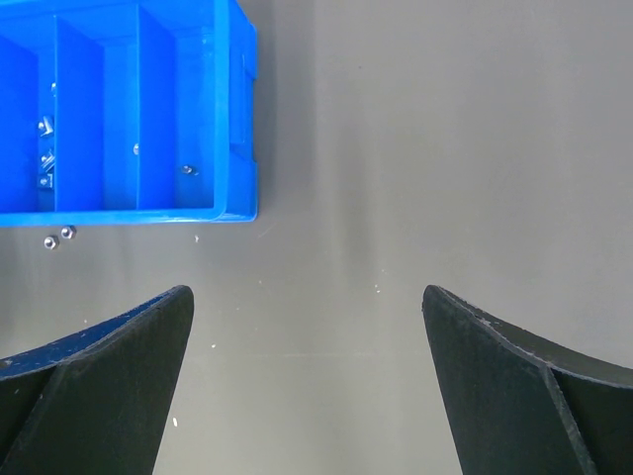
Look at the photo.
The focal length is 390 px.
Between the point at 112,89 and the point at 453,174, the one that comes first in depth is the point at 453,174.
Depth comparison of the point at 555,215 and the point at 205,406: the farther is the point at 205,406.
The distance from the camera to the point at 497,336 is 9.2 cm.
From where the picture was taken, the point at 274,237 is about 36.7 cm away.
The camera is separated from the point at 206,234 by 38.0 cm.
